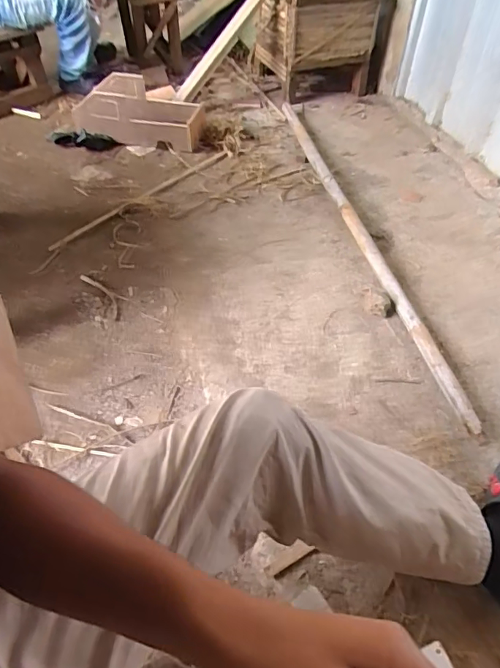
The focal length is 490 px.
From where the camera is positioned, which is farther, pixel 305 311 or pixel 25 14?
pixel 25 14

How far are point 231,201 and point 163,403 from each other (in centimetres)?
69.0

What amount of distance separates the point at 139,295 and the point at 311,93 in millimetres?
1416

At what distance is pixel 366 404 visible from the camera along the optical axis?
948 millimetres

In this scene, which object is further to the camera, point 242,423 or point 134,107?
point 134,107

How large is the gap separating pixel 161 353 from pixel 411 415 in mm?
524

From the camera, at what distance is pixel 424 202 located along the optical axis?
140.6cm

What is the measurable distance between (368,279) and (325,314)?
0.170 m

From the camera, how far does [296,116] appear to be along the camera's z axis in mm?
1788

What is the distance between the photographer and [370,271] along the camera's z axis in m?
1.211

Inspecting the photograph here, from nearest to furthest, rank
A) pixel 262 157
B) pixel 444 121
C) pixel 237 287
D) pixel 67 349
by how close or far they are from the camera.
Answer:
1. pixel 67 349
2. pixel 237 287
3. pixel 262 157
4. pixel 444 121

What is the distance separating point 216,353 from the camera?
1.036 meters

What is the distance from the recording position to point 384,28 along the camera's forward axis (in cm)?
181.0

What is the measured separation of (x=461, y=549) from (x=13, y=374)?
23.18 inches

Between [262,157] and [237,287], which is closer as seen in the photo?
[237,287]

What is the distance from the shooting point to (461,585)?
0.707 metres

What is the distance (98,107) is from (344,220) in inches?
34.58

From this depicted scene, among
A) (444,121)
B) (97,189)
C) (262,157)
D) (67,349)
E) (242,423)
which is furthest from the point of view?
(444,121)

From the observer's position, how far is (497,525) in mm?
707

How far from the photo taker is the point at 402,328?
1072mm

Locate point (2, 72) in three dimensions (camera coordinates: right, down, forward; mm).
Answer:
(-921, -974, 1835)

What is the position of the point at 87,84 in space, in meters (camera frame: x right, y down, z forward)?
(-0.624, -0.960, 1.882)

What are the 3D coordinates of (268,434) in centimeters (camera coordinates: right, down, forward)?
(2.3, 11.9, 58.2)
